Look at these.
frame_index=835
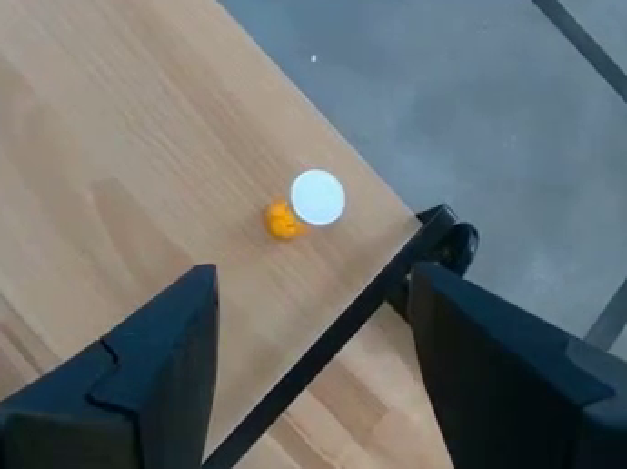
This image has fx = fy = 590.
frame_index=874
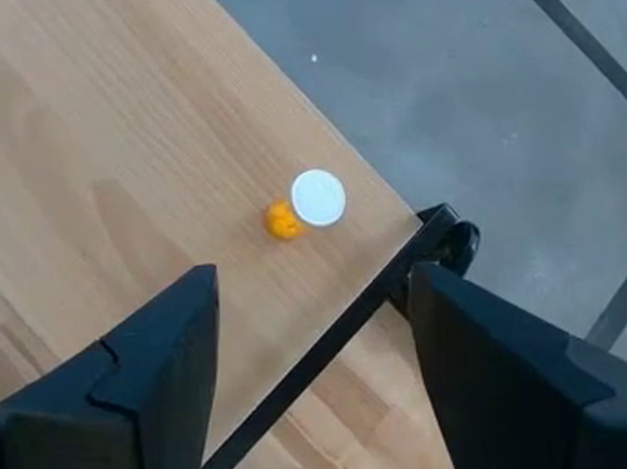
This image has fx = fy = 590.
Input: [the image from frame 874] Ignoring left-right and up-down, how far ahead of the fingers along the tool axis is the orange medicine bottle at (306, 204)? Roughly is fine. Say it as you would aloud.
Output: Six inches.
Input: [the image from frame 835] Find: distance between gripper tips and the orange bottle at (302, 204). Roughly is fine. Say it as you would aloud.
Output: Six inches.
